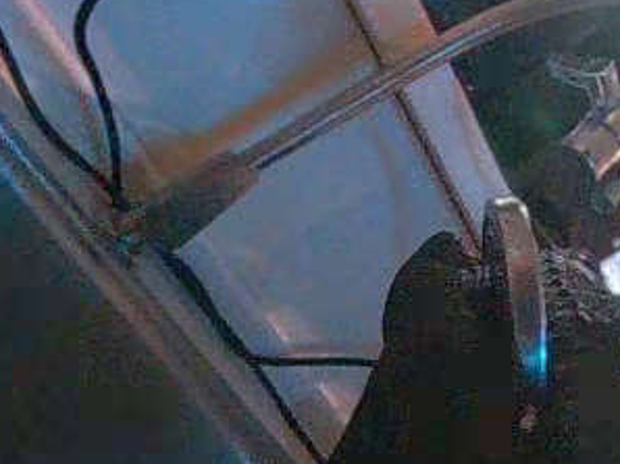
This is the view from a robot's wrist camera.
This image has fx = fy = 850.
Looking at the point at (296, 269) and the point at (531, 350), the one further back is the point at (296, 269).
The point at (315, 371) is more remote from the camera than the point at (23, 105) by 0.149 m.
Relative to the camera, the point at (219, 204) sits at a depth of 0.487 m.
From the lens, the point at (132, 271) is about 0.508 m away.
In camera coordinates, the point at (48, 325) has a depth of 0.476 m.
